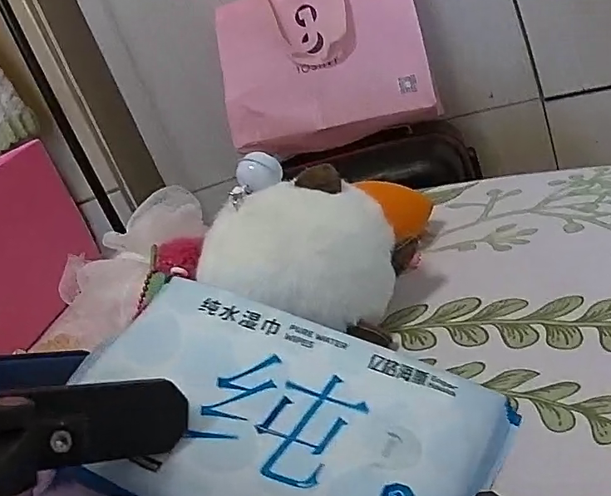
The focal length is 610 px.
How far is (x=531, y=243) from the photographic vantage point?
0.267 meters

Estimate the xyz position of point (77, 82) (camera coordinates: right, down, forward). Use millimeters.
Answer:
(-480, -371, 1245)

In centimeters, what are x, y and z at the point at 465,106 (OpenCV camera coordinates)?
(25.9, -23.9, 98.7)

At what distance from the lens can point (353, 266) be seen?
223mm

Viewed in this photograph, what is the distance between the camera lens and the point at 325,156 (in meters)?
0.936

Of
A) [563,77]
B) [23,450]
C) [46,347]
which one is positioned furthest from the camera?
[563,77]

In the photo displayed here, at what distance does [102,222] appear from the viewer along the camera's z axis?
1.392 meters

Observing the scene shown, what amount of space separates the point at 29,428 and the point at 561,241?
0.230m

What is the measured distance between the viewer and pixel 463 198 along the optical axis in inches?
13.27

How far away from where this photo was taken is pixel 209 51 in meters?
1.032

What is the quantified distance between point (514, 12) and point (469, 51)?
101mm

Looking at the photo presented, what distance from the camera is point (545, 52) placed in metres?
0.913

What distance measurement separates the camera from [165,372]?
0.537 feet

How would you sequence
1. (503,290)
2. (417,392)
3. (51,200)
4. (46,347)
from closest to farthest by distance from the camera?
(417,392) < (503,290) < (46,347) < (51,200)

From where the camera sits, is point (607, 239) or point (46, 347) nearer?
point (607, 239)

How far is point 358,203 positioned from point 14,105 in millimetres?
1136

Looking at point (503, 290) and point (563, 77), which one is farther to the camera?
point (563, 77)

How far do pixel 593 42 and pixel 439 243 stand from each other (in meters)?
0.783

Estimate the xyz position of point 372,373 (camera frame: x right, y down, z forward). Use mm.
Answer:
(18, 33, 160)

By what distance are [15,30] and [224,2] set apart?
34.2 cm

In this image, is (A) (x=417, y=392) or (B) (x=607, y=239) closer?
(A) (x=417, y=392)

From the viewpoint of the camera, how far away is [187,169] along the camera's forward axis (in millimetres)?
1149

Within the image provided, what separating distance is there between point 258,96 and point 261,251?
29.35 inches
